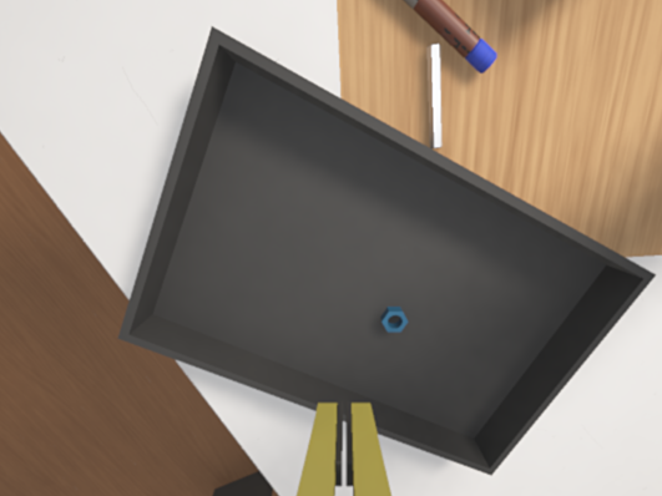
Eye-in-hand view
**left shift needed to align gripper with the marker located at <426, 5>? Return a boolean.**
False

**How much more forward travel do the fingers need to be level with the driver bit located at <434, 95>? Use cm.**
12.4

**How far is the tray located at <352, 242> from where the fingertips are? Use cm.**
13.4

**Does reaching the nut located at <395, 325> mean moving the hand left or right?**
right

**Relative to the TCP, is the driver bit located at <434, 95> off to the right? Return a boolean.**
True

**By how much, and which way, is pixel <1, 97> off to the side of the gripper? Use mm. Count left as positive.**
194

